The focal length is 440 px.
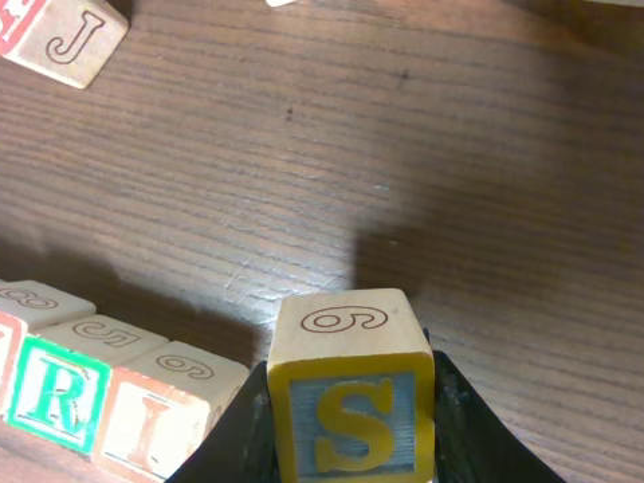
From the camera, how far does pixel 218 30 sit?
0.146m

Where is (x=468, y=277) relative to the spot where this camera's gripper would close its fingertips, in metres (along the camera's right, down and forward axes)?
(0.041, -0.023, 0.037)

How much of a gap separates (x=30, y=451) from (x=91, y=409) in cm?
6.7

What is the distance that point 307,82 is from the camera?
14.0cm

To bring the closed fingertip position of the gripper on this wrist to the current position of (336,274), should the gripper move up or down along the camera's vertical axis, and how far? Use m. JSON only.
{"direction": "up", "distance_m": 0.024}

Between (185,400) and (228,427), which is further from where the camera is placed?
(185,400)

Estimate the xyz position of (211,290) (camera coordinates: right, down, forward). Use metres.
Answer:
(-0.037, 0.017, 0.149)

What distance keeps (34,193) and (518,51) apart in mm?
172

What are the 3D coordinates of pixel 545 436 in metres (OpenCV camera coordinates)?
(0.068, 0.059, 0.128)

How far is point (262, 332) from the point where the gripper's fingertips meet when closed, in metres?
0.056

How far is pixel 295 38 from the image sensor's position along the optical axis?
0.462 ft

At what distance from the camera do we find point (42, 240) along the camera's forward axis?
162 mm

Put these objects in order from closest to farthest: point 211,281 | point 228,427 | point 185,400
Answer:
point 228,427 < point 185,400 < point 211,281

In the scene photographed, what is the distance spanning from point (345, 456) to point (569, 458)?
0.297ft

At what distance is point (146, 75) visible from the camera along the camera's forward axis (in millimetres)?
152

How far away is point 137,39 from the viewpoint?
0.500 ft

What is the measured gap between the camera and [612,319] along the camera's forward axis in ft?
0.405

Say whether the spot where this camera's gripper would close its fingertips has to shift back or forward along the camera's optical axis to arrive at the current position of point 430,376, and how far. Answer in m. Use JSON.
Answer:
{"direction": "back", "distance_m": 0.019}

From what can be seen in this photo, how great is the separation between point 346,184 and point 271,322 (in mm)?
52

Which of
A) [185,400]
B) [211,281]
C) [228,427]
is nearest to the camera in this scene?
[228,427]

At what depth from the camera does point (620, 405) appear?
12.3cm

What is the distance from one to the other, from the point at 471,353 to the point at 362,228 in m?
0.051

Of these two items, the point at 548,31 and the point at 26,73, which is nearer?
the point at 548,31

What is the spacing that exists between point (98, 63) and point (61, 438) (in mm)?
121

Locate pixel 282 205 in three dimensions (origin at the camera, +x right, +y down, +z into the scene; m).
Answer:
(-0.013, -0.012, 0.143)

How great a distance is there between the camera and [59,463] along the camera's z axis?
6.41 inches

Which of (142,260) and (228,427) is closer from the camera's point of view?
(228,427)
